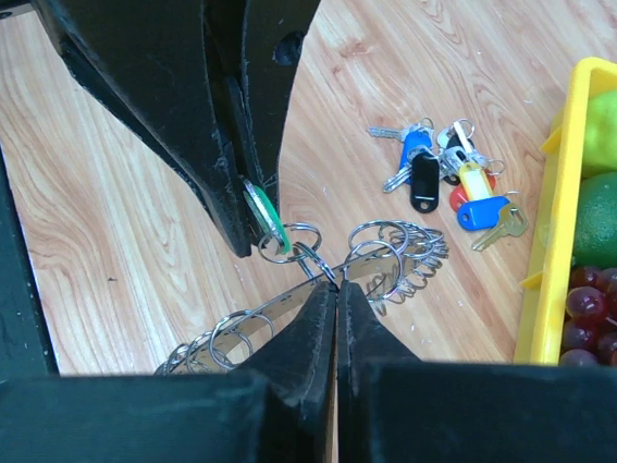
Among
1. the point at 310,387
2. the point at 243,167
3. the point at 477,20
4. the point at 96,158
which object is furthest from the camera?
the point at 477,20

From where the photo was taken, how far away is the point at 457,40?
426 mm

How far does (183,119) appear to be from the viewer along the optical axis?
0.321 ft

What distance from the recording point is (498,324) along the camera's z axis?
316 millimetres

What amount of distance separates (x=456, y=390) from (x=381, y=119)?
1.197ft

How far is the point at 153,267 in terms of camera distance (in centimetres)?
31.1

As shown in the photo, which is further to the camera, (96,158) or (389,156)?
(389,156)

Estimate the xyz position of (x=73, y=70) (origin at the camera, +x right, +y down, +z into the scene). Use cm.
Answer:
(-6.5, -4.5, 13.4)

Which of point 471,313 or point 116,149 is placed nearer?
point 471,313

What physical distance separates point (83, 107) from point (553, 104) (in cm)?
39.0

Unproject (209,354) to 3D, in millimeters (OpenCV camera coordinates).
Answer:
(-60, 75, 287)

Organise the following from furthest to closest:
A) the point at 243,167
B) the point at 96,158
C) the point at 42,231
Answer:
the point at 96,158, the point at 42,231, the point at 243,167

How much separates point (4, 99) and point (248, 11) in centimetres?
34.6

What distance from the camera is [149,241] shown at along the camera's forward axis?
318mm

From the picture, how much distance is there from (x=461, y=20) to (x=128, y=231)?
354 mm

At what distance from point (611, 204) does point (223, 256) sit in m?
0.259

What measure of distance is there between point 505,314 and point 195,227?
224 millimetres

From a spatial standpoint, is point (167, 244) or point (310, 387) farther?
point (167, 244)

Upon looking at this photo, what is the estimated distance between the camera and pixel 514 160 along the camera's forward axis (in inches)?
14.81

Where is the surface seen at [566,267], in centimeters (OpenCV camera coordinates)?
(15.4, 2.1, 26.8)

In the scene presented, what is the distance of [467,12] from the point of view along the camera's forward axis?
444mm

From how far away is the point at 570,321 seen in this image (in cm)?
25.3

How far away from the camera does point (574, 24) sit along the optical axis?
1.489ft
